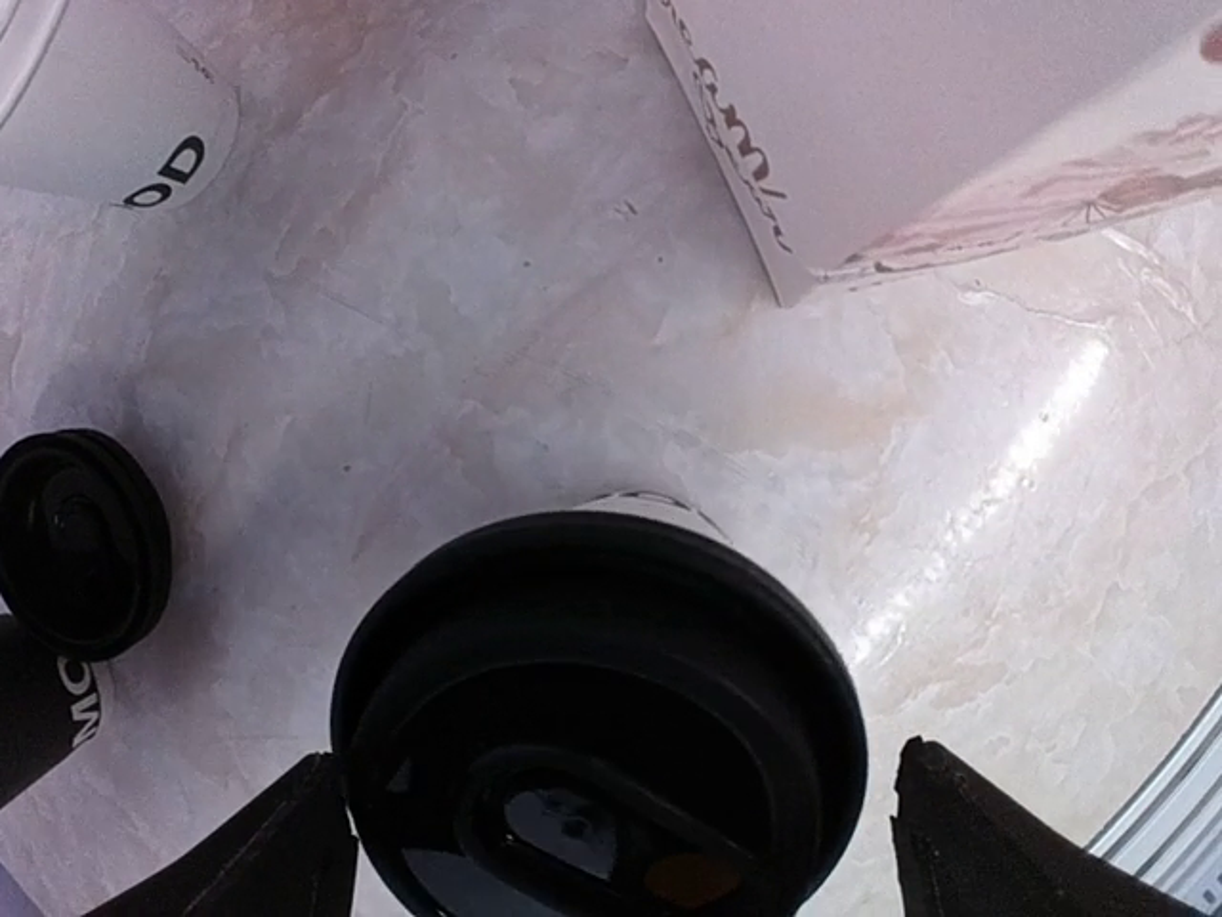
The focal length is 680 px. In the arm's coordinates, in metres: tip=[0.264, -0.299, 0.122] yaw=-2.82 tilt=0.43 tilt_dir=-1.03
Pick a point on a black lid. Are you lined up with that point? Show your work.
Black lid: at (594, 726)
Spot straight below the gripper: (621, 793)
Gap right in the image ≈ -0.002 m
Gap up in the image ≈ 0.016 m
Image right, in the arm's axes = (cos(yaw), sin(yaw)) = (cos(-2.82), sin(-2.82)) = (-0.949, -0.316)
Image up, in the arm's axes = (-sin(yaw), cos(yaw)) = (0.316, -0.949)
Move = gap right × image right + gap up × image up = -0.002 × (-0.949, -0.316) + 0.016 × (0.316, -0.949) = (0.007, -0.015) m
Target = tip + move = (0.264, -0.299) + (0.007, -0.015) = (0.271, -0.314) m
Distance to move = √(0.007² + (-0.015)²) = 0.017 m
Lined up (within 0.02 m)? 0.017 < 0.02, so yes
